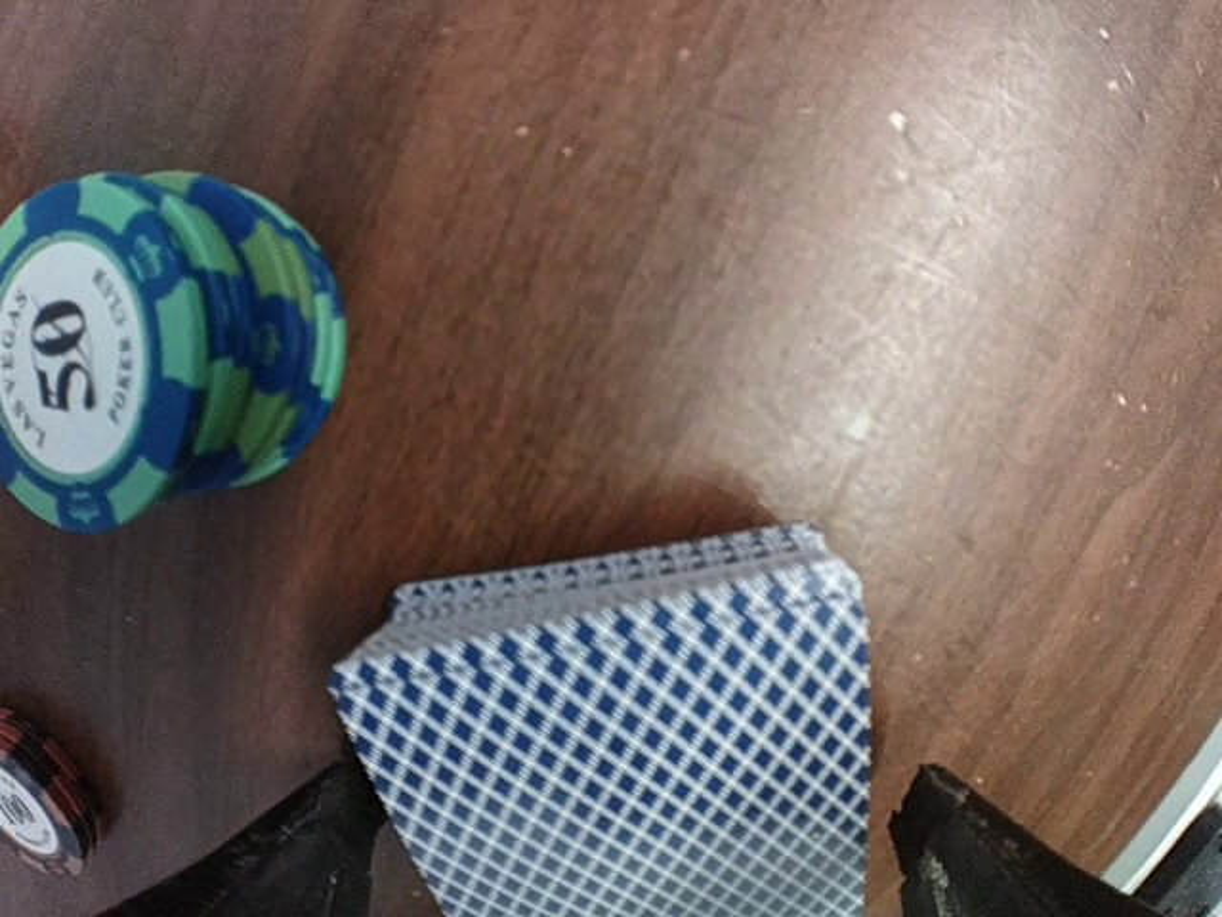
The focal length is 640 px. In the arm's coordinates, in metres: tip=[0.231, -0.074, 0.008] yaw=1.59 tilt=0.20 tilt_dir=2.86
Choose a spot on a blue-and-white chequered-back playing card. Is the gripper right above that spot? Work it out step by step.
Blue-and-white chequered-back playing card: pixel (617, 734)
Spot straight below the gripper: (635, 810)
Gap right in the picture: about -0.003 m
Gap up in the picture: about 0.029 m
Picture right, in the arm's axes = (cos(yaw), sin(yaw)) = (cos(1.59), sin(1.59)) = (-0.019, 1.000)
Picture up, in the arm's axes = (-sin(yaw), cos(yaw)) = (-1.000, -0.019)
Move = gap right * picture right + gap up * picture up = -0.003 * (-0.019, 1.000) + 0.029 * (-1.000, -0.019) = (-0.029, -0.004) m
New position = tip + move = (0.231, -0.074) + (-0.029, -0.004) = (0.202, -0.078) m
Distance to move = sqrt((-0.029)^2 + (-0.004)^2) = 0.029 m
Lined up (within 0.02 m)? 0.029 >= 0.02, so no
